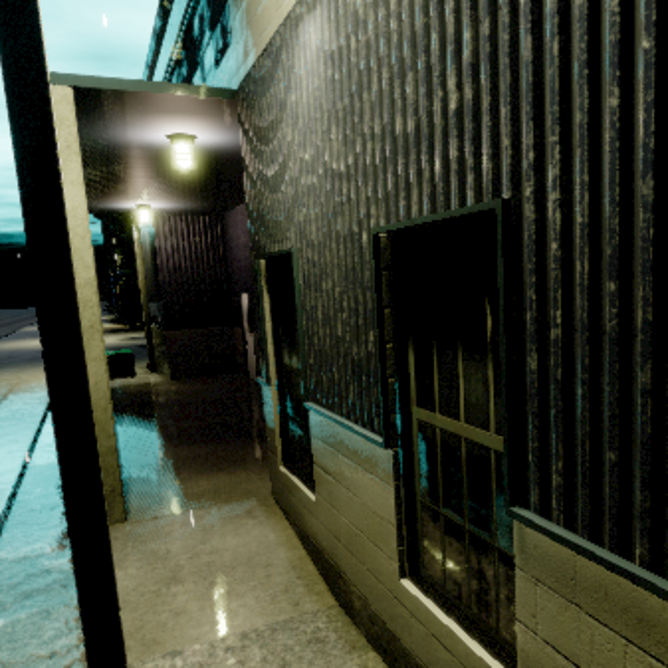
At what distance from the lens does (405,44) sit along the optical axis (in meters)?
3.78

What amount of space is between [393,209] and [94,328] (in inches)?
186

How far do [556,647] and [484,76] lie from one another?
108 inches

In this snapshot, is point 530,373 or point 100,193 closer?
point 530,373

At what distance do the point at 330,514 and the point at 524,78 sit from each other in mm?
4410

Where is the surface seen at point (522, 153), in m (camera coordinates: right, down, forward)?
(0.85, -0.80, 2.79)

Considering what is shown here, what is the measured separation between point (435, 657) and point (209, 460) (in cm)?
679

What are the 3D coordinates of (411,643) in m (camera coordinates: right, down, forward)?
(0.57, 2.26, 4.42)

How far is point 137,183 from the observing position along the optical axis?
551 inches

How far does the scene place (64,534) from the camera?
8721 mm

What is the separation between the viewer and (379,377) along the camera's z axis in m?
4.43

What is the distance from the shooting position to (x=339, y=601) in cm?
597

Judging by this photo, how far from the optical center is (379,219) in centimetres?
433

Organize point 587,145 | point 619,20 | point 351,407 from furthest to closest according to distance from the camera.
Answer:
point 351,407 → point 587,145 → point 619,20

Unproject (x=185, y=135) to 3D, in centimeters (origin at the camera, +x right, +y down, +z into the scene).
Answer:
(-203, -279, 977)

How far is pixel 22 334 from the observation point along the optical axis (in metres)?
56.1

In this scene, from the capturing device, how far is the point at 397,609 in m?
4.62

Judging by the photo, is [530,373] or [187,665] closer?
[530,373]

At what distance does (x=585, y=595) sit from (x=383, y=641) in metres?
2.83

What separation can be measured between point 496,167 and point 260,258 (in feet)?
15.8

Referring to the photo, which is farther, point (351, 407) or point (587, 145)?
point (351, 407)

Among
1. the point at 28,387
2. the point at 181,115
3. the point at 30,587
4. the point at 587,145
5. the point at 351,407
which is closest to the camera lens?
the point at 587,145

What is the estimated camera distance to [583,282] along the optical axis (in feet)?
8.07
